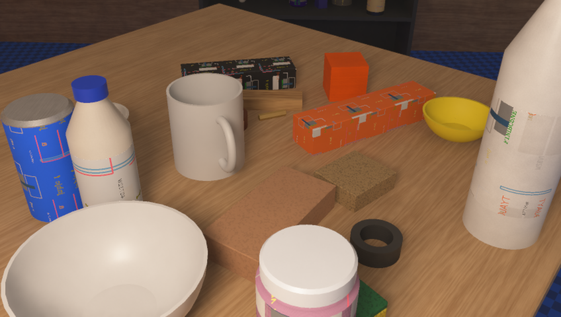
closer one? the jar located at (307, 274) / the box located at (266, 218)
the jar

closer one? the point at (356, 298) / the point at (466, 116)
the point at (356, 298)

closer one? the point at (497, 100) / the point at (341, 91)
the point at (497, 100)

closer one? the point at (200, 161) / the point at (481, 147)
the point at (481, 147)

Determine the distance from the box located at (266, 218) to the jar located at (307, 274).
around 211 millimetres

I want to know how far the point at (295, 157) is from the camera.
around 665 millimetres

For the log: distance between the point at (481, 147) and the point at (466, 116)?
around 233 millimetres

